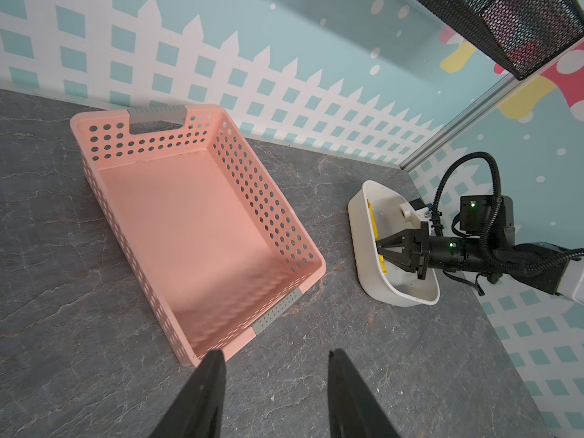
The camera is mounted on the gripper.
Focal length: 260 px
The pink basket seen at (187, 232) is located 0.312 metres from the end effector's fingertips.
